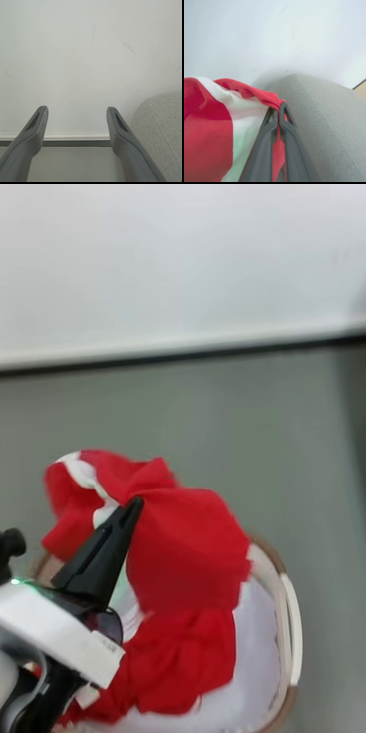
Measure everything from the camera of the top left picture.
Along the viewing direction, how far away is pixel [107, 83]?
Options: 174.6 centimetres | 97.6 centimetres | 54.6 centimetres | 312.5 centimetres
54.6 centimetres
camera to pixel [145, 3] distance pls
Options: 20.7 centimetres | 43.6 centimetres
43.6 centimetres
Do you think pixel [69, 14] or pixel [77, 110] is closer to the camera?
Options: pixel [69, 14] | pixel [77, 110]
pixel [69, 14]
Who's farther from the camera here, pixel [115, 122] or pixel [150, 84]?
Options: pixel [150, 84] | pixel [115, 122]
pixel [150, 84]
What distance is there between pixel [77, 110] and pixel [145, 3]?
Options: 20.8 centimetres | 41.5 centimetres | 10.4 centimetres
41.5 centimetres
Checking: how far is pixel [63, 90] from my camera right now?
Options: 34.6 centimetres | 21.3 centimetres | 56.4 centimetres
56.4 centimetres
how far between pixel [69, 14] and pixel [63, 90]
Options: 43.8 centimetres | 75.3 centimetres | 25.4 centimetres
25.4 centimetres
